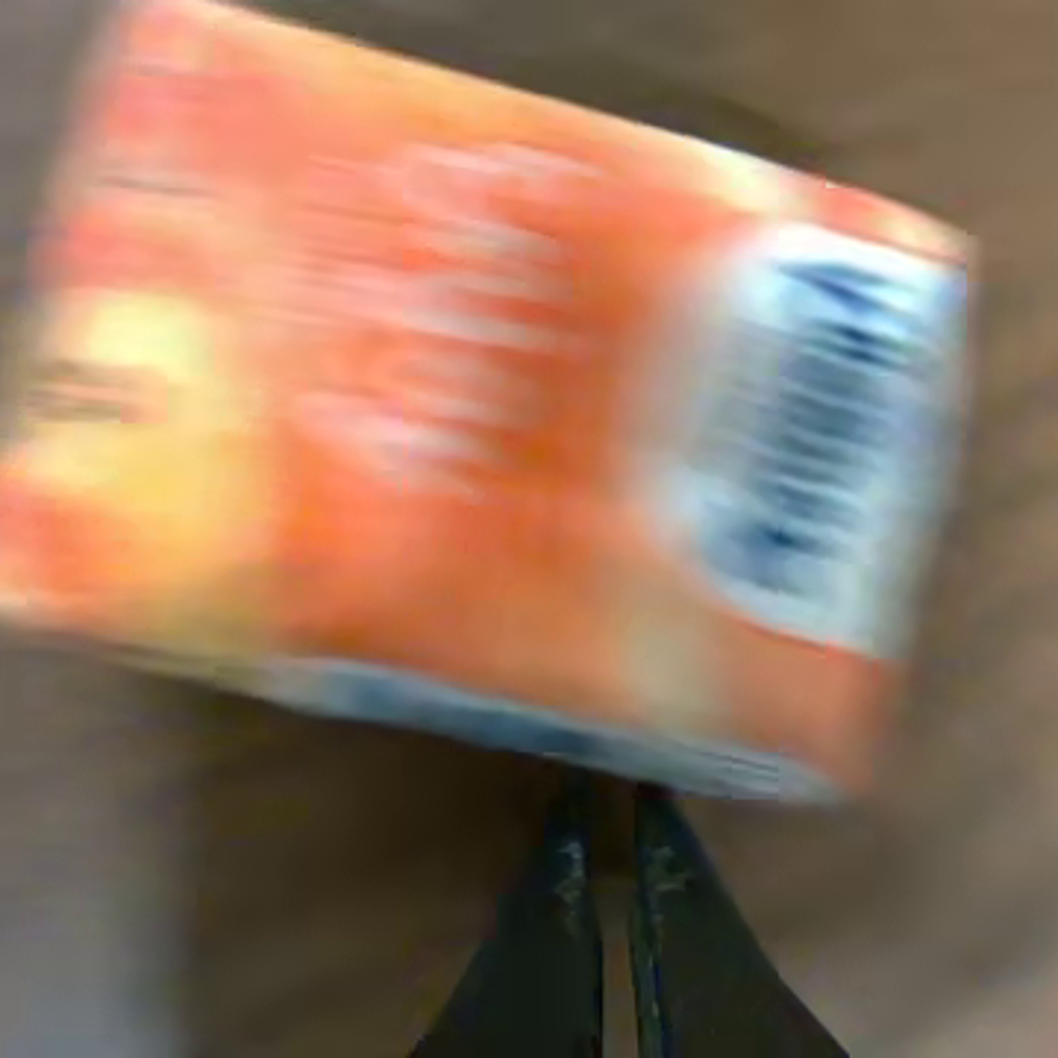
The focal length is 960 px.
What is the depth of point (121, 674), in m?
0.09
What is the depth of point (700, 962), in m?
0.06
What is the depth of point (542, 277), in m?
0.07
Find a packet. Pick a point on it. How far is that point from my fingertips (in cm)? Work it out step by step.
Where the fingertips would meet: at (580, 875), depth ≈ 9.5 cm
Packet: at (448, 442), depth ≈ 7.2 cm
Forward = object depth - fingertip depth = 7.2 - 9.5 = -2.3 cm
Right of the fingertips ≈ -1.0 cm
Down from the fingertips ≈ -4.1 cm
Straight-line distance = sqrt(forward^2 + right^2 + down^2) = sqrt((-2.3)^2 + (-1.0)^2 + (-4.1)^2) = 4.8 cm
